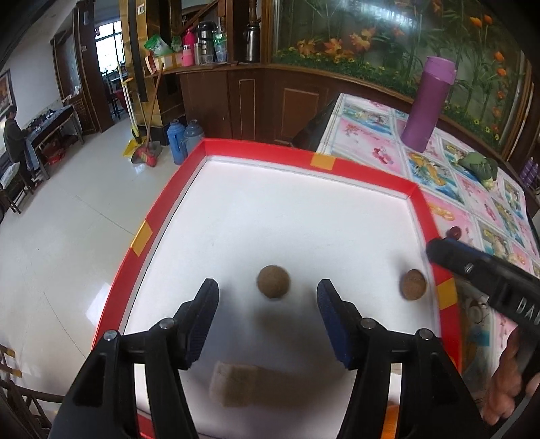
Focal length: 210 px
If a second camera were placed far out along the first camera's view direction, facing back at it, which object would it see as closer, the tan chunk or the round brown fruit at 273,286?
the round brown fruit
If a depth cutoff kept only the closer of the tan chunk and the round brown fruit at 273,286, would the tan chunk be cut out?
no
